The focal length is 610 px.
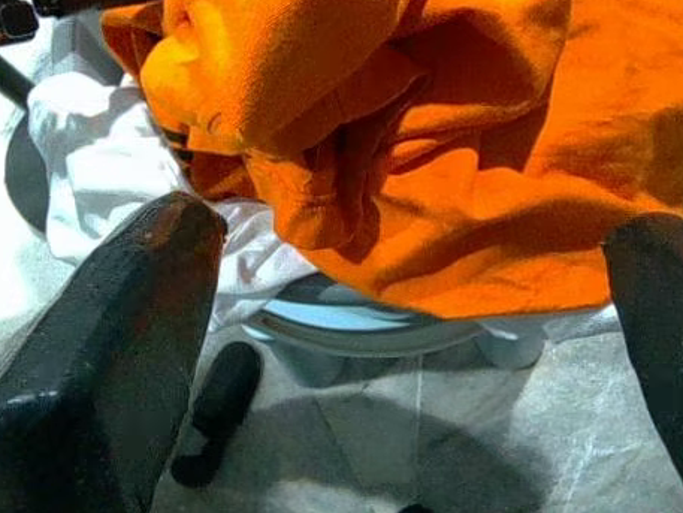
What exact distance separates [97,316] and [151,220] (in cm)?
2.4

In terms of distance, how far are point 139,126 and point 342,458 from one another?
0.598m

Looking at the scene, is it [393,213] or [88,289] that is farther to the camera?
[393,213]

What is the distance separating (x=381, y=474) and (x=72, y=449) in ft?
2.472

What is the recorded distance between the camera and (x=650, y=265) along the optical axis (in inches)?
3.46

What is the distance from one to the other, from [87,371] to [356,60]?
105mm

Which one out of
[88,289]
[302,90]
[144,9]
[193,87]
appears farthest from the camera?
[144,9]

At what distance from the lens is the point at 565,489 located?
2.368ft

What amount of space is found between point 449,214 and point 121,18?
18.5 centimetres

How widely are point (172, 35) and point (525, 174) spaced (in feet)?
0.410

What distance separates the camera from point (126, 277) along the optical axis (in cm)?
7.3

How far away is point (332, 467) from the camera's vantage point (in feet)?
2.561

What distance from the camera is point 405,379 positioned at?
2.601 feet

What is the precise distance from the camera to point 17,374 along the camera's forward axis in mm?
62

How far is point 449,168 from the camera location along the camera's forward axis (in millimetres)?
199

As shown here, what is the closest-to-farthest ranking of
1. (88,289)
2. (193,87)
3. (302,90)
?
(88,289), (302,90), (193,87)

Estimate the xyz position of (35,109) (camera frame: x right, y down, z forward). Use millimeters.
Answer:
(-149, -71, 292)

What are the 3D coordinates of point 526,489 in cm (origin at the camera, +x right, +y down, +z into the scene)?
(22.4, 28.0, 73.0)

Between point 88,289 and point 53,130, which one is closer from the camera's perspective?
point 88,289

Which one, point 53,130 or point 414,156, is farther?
point 53,130

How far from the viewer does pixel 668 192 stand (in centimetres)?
23.6

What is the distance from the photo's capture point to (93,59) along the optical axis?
0.329m

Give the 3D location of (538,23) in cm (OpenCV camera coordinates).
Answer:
(5.6, -6.6, 16.4)
